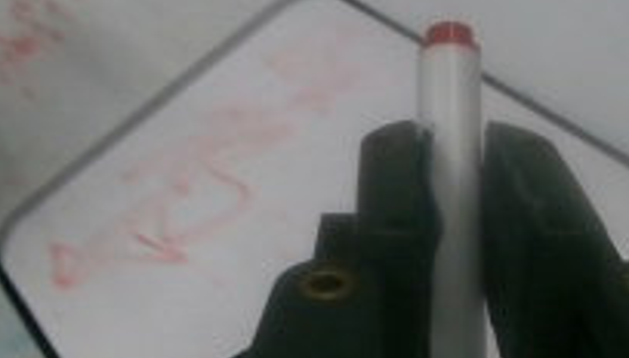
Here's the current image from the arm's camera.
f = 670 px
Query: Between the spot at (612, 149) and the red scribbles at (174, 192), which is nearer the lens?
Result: the spot at (612, 149)
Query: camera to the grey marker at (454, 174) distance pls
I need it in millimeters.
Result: 96 millimeters
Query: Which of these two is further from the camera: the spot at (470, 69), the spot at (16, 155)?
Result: the spot at (16, 155)
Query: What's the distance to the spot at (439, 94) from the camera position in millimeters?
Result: 98 millimeters
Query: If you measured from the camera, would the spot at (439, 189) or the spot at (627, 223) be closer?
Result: the spot at (439, 189)
